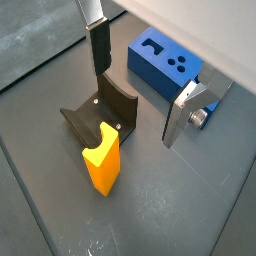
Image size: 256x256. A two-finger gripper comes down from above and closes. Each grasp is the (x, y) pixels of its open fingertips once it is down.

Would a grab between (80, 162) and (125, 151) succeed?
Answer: Yes

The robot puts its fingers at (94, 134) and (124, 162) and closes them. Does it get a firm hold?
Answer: Yes

